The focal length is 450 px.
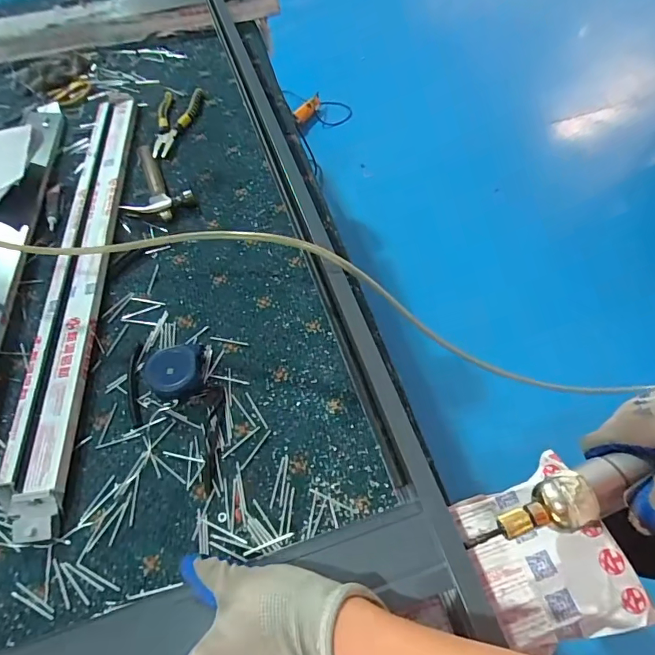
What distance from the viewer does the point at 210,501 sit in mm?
466

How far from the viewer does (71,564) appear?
1.446 feet

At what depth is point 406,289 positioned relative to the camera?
184.9cm

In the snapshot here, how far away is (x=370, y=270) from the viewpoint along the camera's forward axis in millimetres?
1761

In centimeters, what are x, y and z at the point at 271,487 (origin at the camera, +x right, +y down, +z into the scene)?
(-5.9, 16.8, 47.0)

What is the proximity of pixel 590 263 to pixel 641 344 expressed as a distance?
0.366m

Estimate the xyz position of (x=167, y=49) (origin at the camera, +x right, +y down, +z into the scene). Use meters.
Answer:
(-0.330, -0.573, 0.926)

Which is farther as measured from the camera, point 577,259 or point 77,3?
point 577,259

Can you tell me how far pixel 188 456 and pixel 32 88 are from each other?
0.811m

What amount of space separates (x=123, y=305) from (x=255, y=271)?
7.19 inches

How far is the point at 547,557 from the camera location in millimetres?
376

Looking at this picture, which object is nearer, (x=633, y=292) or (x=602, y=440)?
(x=602, y=440)

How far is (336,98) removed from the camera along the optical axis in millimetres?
2150

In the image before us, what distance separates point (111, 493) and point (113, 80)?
2.628 feet

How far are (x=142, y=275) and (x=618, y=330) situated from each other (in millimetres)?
1809

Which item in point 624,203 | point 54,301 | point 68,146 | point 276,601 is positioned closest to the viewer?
point 276,601

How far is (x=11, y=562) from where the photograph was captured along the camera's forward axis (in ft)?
1.458

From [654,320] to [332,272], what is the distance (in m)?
1.768

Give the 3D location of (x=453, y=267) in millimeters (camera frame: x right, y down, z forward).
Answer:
(532, -253, 1901)

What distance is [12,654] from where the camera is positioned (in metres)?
0.352

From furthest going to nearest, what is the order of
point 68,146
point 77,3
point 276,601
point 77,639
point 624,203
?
point 624,203
point 77,3
point 68,146
point 77,639
point 276,601

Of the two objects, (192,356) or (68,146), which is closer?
(192,356)

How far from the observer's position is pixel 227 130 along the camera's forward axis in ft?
2.587
